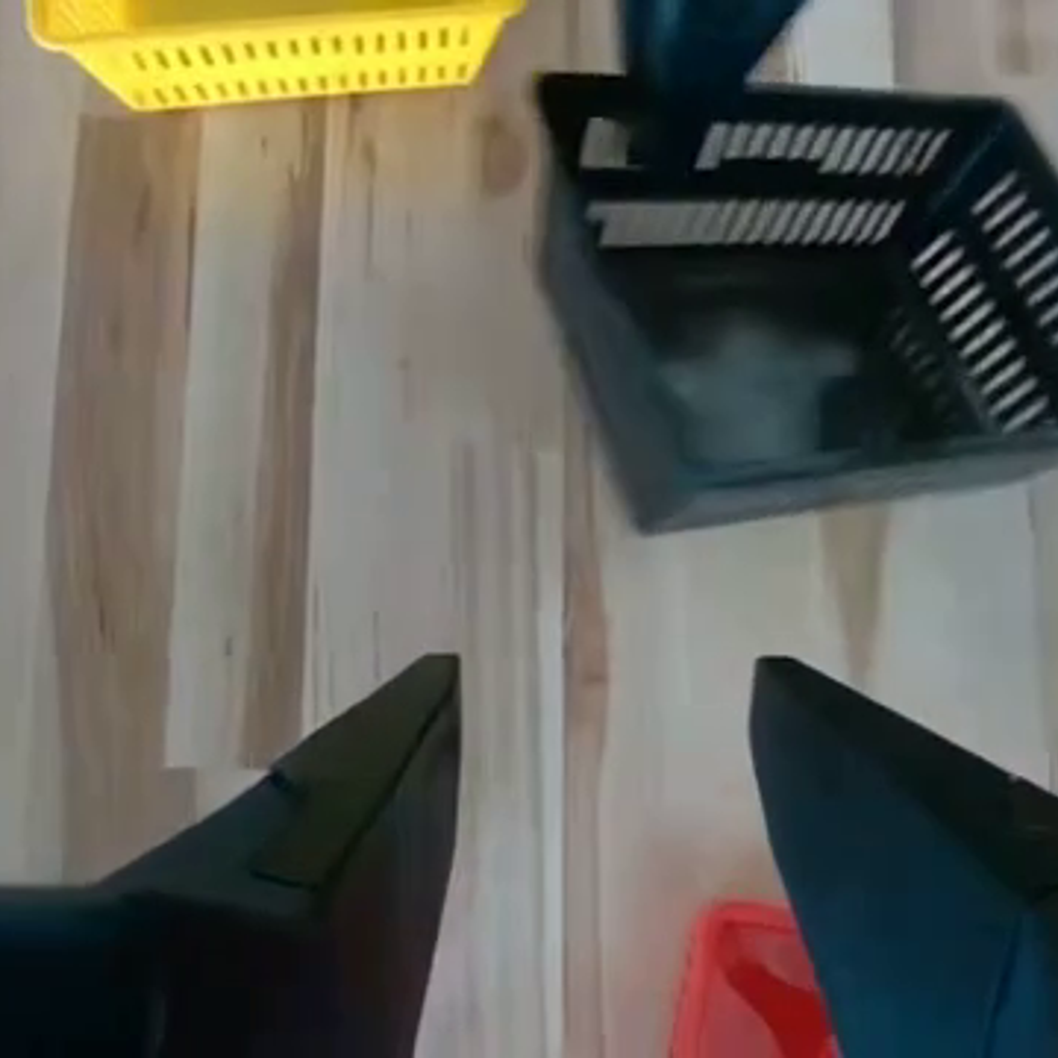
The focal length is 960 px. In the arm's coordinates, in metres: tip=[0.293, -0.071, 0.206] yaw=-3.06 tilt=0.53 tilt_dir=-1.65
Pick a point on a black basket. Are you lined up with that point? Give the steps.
Black basket: pixel (862, 333)
Going straight down, the gripper lands at: (511, 705)
Offset right in the picture: about 0.131 m
Offset up in the picture: about 0.136 m
Picture right, in the arm's axes = (cos(yaw), sin(yaw)) = (cos(-3.06), sin(-3.06)) = (-0.997, -0.082)
Picture up, in the arm's axes = (-sin(yaw), cos(yaw)) = (0.082, -0.997)
Move = offset right * picture right + offset up * picture up = 0.131 * (-0.997, -0.082) + 0.136 * (0.082, -0.997) = (-0.119, -0.146) m
Goal = tip + move = (0.293, -0.071) + (-0.119, -0.146) = (0.174, -0.217) m
Length of the move = sqrt((-0.119)^2 + (-0.146)^2) = 0.188 m
Lined up (within 0.02 m)? 0.188 >= 0.02, so no
